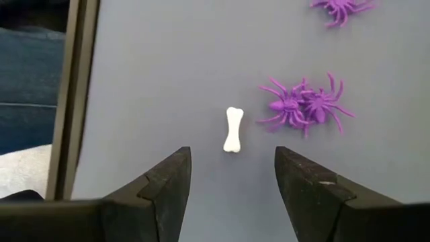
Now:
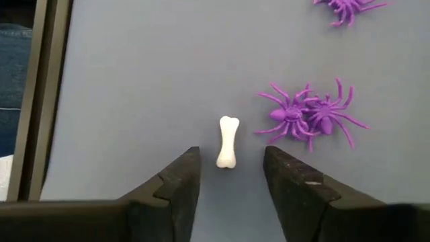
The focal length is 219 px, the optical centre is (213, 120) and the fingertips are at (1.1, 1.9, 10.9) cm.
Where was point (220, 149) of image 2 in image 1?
[227, 136]
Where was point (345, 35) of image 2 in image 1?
[338, 34]
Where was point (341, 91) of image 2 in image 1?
[333, 84]
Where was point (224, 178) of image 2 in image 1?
[230, 162]
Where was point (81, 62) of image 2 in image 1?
[107, 62]
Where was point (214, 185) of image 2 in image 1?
[221, 169]
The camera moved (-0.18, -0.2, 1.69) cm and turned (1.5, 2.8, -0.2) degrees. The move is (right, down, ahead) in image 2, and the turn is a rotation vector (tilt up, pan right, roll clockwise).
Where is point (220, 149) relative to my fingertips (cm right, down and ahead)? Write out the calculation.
Same point in image 1: (227, 136)
Lens distortion: small
With the camera's turn undone = (227, 136) rotated by (-1.5, -2.8, 0.2) degrees = (216, 142)
Disparity in y = 142 − 149 = -7 px, too small to triangulate
Depth by eye ≈ 10.9 cm
Right of the camera = (x − centre x) × depth ÷ focal length = (220 − 213) × 10.9 ÷ 219 = 0.3 cm
Down from the camera = (y − centre y) × depth ÷ focal length = (149 − 120) × 10.9 ÷ 219 = 1.4 cm
Offset = (right, down, depth) − fingertips = (0.3, 1.4, 10.9) − (1.1, 1.9, 10.9) = (-0.8, -0.5, 0.0) cm
Would closing now pinch that exact spot? yes
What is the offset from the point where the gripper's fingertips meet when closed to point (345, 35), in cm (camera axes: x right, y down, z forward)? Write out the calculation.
Same point in image 1: (338, 34)
Lens distortion: small
With the camera's turn undone = (338, 34) rotated by (-1.5, -2.8, 0.2) degrees = (323, 43)
Disparity in x = 323 − 345 = -22 px
Pixels from centre = 323 − 213 = 110 px
Depth = (focal length × move right − pixels from centre × move ahead) ÷ disparity = (219 × (-0.18) − 110 × 1.69) ÷ (-22) = (-39.42 − 185.9) ÷ (-22) = -225.32 ÷ (-22) = 10.2 cm
Right of the camera = (x − centre x) × depth ÷ focal length = (345 − 213) × 10.2 ÷ 219 = 6.1 cm
Down from the camera = (y − centre y) × depth ÷ focal length = (35 − 120) × 10.2 ÷ 219 = -4.0 cm
Offset = (right, down, depth) − fingertips = (6.1, -4.0, 10.2) − (1.1, 1.9, 10.9) = (5.0, -5.9, -0.7) cm
Would closing now pinch that exact spot? no
